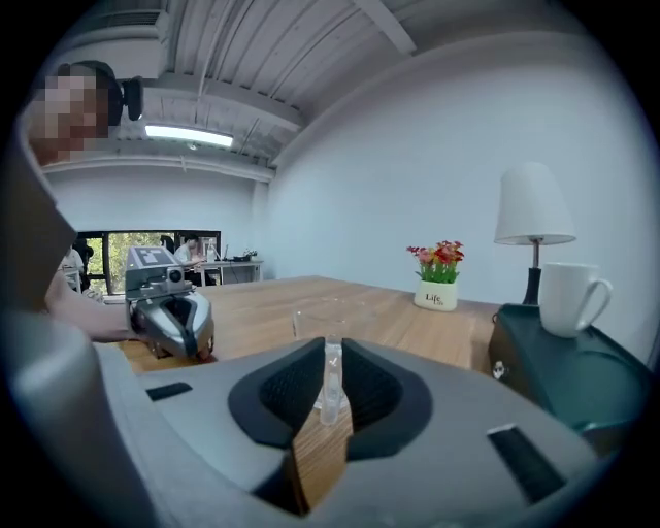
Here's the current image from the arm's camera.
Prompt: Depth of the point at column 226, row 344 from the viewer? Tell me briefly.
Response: Approximately 0.7 ft.

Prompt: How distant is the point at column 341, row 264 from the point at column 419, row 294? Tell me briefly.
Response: Looks like 3.4 ft.

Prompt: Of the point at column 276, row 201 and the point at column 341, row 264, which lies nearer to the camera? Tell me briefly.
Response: The point at column 341, row 264 is closer.

